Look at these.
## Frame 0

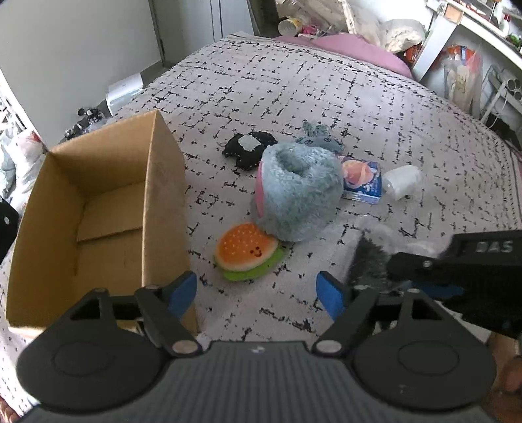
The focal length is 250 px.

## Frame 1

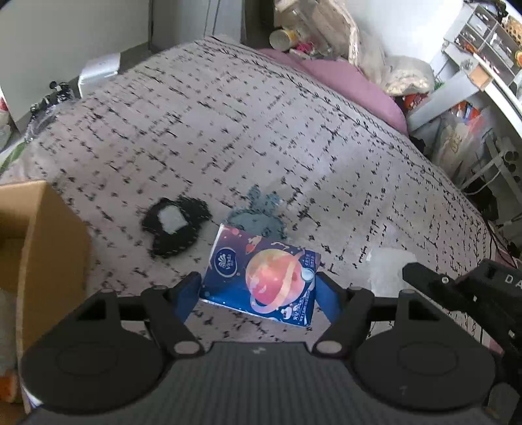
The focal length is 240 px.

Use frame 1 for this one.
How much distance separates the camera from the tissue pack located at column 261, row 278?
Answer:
Looks like 133 millimetres.
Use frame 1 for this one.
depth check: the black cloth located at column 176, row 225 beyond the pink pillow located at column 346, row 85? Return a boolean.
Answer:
false
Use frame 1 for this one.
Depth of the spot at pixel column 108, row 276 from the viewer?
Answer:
190 millimetres from the camera.
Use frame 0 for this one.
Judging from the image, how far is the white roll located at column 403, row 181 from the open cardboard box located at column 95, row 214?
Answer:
Estimated: 351 millimetres.
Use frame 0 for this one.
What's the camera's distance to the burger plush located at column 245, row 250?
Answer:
The burger plush located at column 245, row 250 sits about 201 millimetres away.
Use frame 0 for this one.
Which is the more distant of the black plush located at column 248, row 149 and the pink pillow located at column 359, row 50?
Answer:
Looks like the pink pillow.
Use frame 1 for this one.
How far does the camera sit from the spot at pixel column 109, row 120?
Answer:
Estimated at 261 millimetres.
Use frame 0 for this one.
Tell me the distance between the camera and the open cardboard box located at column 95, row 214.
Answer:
Maybe 251 millimetres.
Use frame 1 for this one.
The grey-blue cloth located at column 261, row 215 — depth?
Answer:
The depth is 234 millimetres.
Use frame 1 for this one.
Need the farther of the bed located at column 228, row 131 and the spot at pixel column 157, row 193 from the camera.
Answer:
I'd go with the bed located at column 228, row 131.
